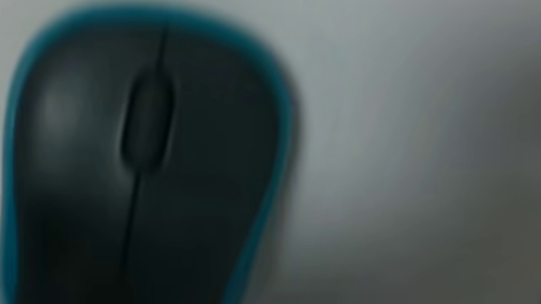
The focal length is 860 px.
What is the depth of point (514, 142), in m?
0.181
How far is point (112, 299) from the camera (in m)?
0.171
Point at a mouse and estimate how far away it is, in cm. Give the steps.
Position in the image: (148, 123)
Opposite edges: (3, 185), (273, 203)
Size in the image = sqrt((273 - 3)^2 + (203 - 185)^2) = 271 px
True size: about 5.4 cm
Depth = focal length * true size / size in the image = 860 * 5.4 / 271 = 17.1 cm
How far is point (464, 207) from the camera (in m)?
0.188
